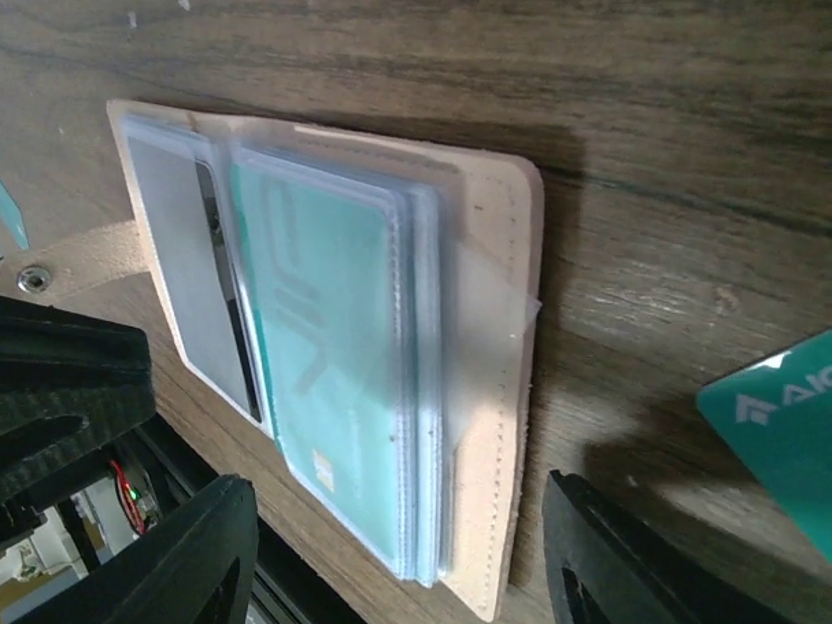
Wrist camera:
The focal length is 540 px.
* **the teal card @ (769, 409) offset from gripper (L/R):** 4.7 centimeters right
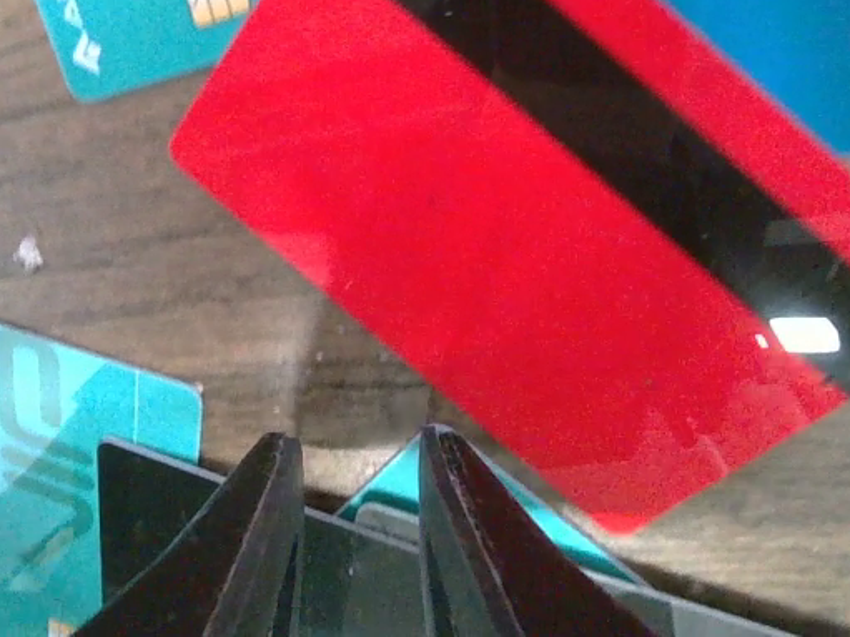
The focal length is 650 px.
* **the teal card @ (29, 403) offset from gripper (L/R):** 6.0 centimeters left
